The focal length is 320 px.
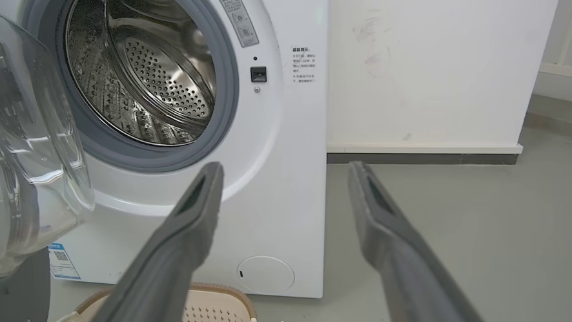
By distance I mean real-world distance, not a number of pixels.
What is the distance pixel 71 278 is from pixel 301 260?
533 mm

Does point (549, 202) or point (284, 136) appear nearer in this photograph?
point (284, 136)

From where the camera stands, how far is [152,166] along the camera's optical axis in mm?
549

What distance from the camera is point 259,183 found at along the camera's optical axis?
1.724 ft

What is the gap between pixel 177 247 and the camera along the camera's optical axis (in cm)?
7.9

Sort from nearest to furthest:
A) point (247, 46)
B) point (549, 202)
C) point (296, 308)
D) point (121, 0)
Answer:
point (247, 46), point (296, 308), point (121, 0), point (549, 202)

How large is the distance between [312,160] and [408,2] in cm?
67.9

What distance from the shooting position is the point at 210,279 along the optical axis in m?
0.659

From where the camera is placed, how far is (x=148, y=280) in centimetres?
6.9

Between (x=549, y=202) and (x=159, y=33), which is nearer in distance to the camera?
(x=159, y=33)

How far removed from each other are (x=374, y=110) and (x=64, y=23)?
2.841ft

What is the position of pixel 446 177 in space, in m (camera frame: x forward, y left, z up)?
(1.075, -0.536, -0.055)

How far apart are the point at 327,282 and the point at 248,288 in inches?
7.28

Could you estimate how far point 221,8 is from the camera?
1.361 feet

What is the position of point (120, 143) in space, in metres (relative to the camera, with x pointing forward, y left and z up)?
(0.580, 0.306, 0.032)

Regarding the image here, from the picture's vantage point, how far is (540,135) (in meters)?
1.303

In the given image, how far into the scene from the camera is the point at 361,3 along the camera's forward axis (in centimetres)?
91.0

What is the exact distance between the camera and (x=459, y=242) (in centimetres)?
82.2

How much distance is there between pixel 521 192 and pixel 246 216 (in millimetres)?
896

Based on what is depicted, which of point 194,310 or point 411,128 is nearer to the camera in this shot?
point 194,310

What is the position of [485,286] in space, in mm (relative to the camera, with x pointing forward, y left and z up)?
(703, -437, -275)

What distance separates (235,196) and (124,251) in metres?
0.290

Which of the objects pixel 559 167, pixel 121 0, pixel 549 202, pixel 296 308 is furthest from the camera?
pixel 559 167
